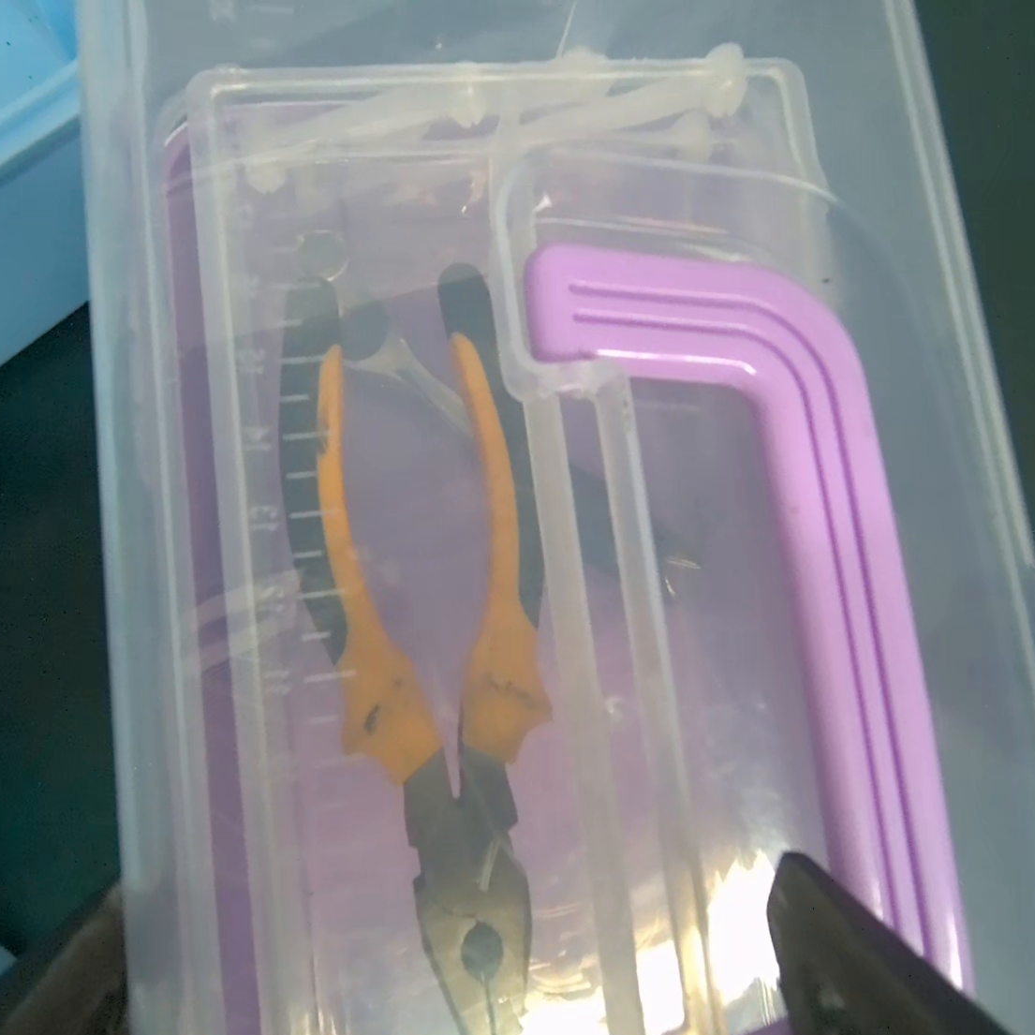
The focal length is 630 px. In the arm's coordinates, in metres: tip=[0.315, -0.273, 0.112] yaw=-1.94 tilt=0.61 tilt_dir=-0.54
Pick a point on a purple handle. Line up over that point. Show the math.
Purple handle: pixel (693, 321)
Where the gripper would land: (428, 769)
Offset right in the image ≈ 0.043 m
Offset up in the image ≈ 0.091 m
Image right, in the arm's axes = (cos(yaw), sin(yaw)) = (cos(-1.94), sin(-1.94)) = (-0.361, -0.933)
Image up, in the arm's axes = (-sin(yaw), cos(yaw)) = (0.933, -0.361)
Move = offset right · image right + offset up · image up = 0.043 · (-0.361, -0.933) + 0.091 · (0.933, -0.361) = (0.069, -0.073) m
New position = tip + move = (0.315, -0.273) + (0.069, -0.073) = (0.384, -0.346) m
Distance to move = √(0.069² + (-0.073)²) = 0.100 m
Already lined up (within 0.02 m)? 0.100 ≥ 0.02, so no
